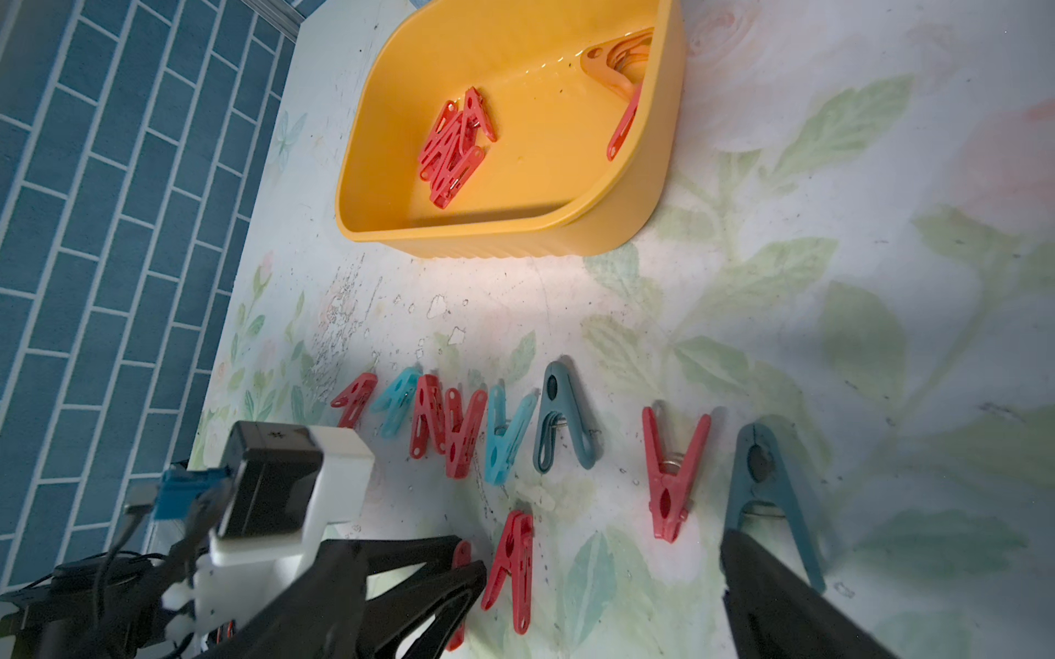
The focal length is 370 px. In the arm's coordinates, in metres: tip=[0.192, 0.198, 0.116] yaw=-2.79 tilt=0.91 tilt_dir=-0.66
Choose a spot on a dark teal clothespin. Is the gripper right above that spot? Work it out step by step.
Dark teal clothespin: pixel (765, 490)
Where the gripper would land: (651, 507)
Offset right in the picture: about 0.047 m
Offset up in the picture: about 0.010 m
Picture right, in the arm's axes = (cos(yaw), sin(yaw)) = (cos(-2.79), sin(-2.79)) = (-0.939, -0.344)
Picture up, in the arm's axes = (-sin(yaw), cos(yaw)) = (0.344, -0.939)
Move = offset right * picture right + offset up * picture up = 0.047 * (-0.939, -0.344) + 0.010 * (0.344, -0.939) = (-0.041, -0.026) m
Goal = tip + move = (0.192, 0.198) + (-0.041, -0.026) = (0.151, 0.172) m
Distance to move = sqrt((-0.041)^2 + (-0.026)^2) = 0.049 m
Lined up (within 0.02 m)? 0.049 >= 0.02, so no
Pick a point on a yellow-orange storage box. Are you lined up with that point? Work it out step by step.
Yellow-orange storage box: pixel (515, 234)
Where the gripper would land: (651, 507)
Offset right in the picture: about -0.041 m
Offset up in the picture: about 0.120 m
Picture right, in the arm's axes = (cos(yaw), sin(yaw)) = (cos(-2.79), sin(-2.79)) = (-0.939, -0.344)
Picture up, in the arm's axes = (-sin(yaw), cos(yaw)) = (0.344, -0.939)
Move = offset right * picture right + offset up * picture up = -0.041 * (-0.939, -0.344) + 0.120 * (0.344, -0.939) = (0.080, -0.099) m
Goal = tip + move = (0.192, 0.198) + (0.080, -0.099) = (0.272, 0.099) m
Distance to move = sqrt(0.080^2 + (-0.099)^2) = 0.127 m
Lined up (within 0.02 m)? 0.127 >= 0.02, so no
